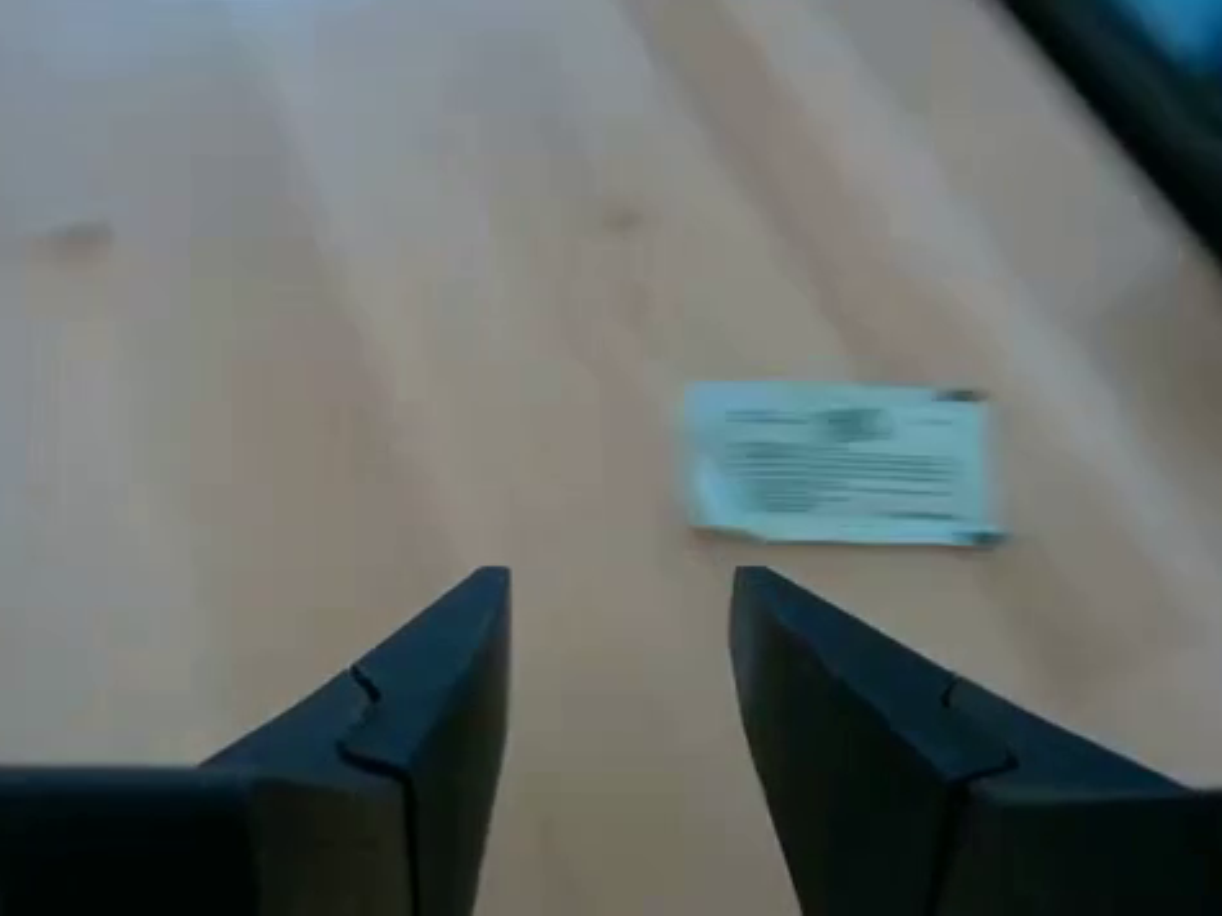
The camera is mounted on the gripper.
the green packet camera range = 17.3 centimeters
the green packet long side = 6.5 centimeters
